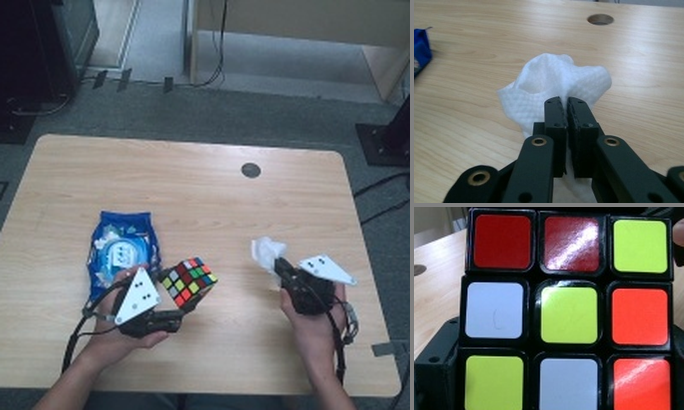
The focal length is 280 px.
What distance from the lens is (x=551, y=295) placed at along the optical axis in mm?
81

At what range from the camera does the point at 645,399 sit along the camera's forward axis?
0.080 metres

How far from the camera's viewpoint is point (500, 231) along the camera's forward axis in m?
0.082

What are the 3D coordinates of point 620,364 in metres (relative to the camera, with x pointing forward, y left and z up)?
(0.081, -0.021, -0.016)

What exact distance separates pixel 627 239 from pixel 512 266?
35mm

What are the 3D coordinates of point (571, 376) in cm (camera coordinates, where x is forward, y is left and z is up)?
(7.9, -0.6, -1.9)

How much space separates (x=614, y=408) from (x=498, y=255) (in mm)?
55

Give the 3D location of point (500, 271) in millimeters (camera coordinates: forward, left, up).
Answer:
(81, 14, 11)

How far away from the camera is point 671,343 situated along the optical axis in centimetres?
8.5

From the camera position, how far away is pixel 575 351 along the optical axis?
8.1cm

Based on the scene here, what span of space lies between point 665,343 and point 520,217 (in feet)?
0.186

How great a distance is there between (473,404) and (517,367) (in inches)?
0.65

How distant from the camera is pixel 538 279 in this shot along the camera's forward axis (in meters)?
0.083

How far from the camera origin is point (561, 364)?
80 millimetres

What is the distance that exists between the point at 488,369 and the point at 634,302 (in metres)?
0.047

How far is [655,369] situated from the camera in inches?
3.24

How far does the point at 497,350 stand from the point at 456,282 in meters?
0.341

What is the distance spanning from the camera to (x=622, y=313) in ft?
0.272
